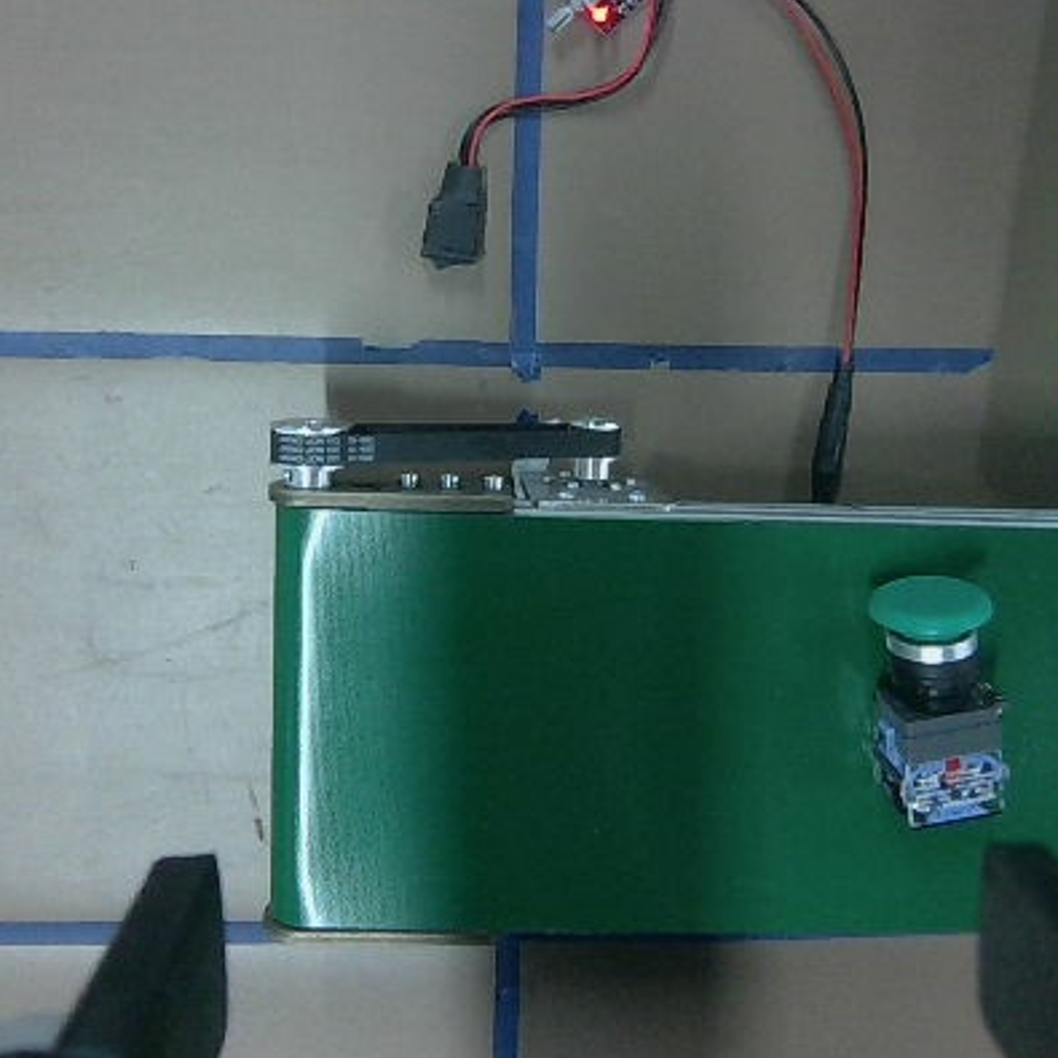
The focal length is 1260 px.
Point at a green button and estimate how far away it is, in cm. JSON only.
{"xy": [912, 606], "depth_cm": 41.0}
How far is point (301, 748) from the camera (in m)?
0.417
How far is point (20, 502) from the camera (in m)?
0.485
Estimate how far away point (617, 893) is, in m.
0.431
